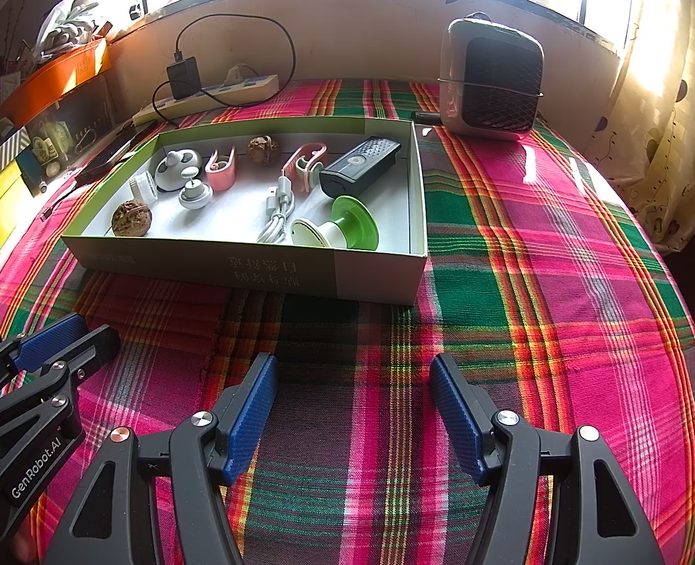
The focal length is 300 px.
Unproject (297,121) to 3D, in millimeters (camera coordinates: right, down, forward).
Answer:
(-40, -129, 212)

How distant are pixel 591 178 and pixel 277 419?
38.2 centimetres

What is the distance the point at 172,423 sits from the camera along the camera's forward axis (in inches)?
4.16

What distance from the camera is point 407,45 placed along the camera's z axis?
37.6 centimetres

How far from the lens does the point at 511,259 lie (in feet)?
0.529

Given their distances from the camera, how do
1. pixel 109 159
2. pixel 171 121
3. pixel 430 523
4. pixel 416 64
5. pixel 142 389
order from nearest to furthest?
pixel 430 523 < pixel 142 389 < pixel 109 159 < pixel 171 121 < pixel 416 64

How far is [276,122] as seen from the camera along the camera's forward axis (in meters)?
0.213

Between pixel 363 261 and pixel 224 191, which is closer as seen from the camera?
pixel 363 261

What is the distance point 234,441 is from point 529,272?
0.172m

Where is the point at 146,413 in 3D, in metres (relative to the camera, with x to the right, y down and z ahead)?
(-0.095, 0.061, 0.107)

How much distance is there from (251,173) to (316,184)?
0.197ft

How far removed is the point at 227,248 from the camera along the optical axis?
12.4cm

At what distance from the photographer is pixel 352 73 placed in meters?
0.427

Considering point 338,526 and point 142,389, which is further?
point 142,389

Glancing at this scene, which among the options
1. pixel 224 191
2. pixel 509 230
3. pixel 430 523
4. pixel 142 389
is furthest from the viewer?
pixel 224 191

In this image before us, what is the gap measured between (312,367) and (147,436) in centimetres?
7.5

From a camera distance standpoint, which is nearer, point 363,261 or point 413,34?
point 363,261

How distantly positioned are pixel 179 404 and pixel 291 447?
2.19 inches

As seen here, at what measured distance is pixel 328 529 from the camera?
0.082 metres

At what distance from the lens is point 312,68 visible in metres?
0.417

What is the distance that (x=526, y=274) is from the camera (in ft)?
0.508

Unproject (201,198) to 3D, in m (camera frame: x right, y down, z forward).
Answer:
(-0.102, -0.058, 0.184)

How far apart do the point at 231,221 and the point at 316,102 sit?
9.97 inches
